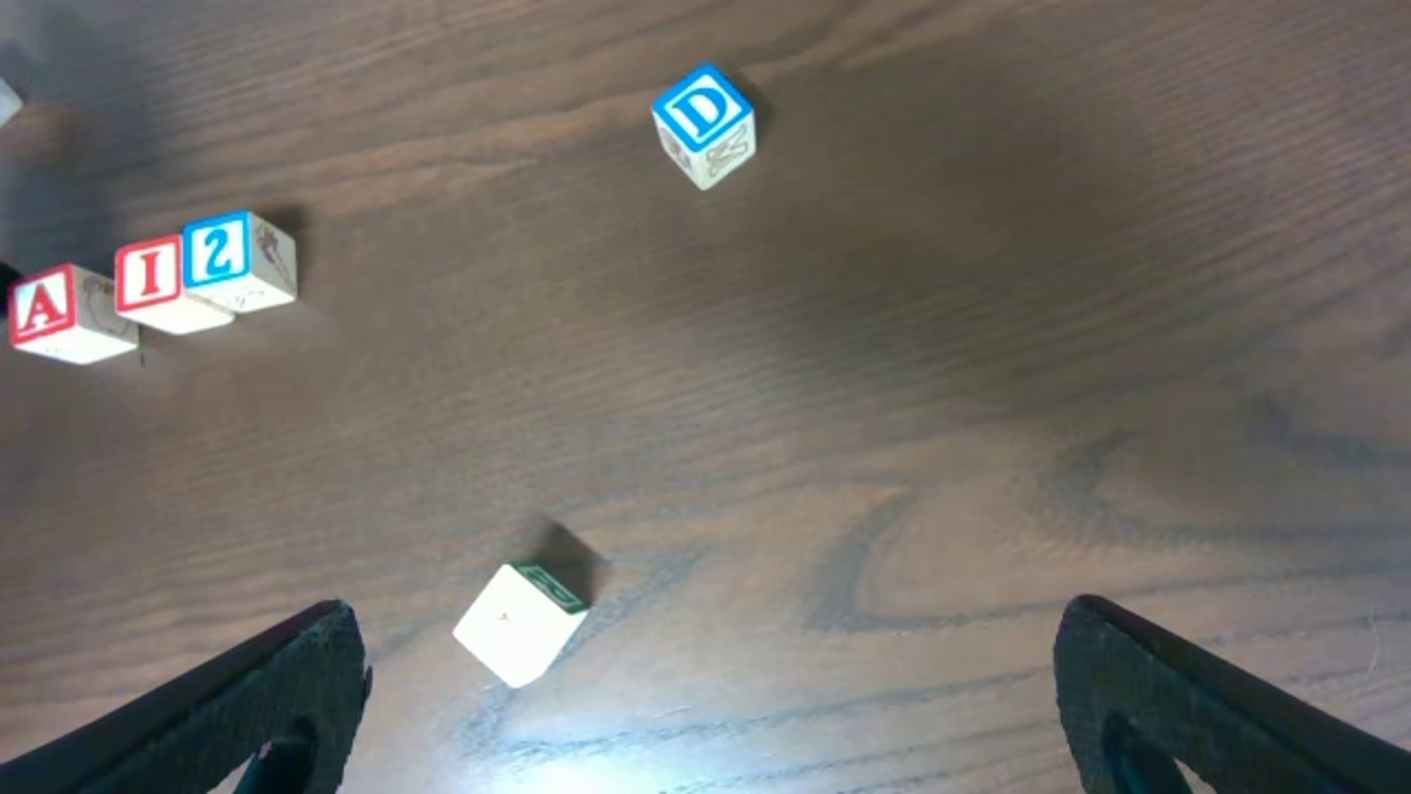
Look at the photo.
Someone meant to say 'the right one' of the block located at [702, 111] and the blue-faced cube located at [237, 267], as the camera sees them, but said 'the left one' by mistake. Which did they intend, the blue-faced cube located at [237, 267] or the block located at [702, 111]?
the block
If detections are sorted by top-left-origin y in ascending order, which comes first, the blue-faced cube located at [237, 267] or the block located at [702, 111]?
the block
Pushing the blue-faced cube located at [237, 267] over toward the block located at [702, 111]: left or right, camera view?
right
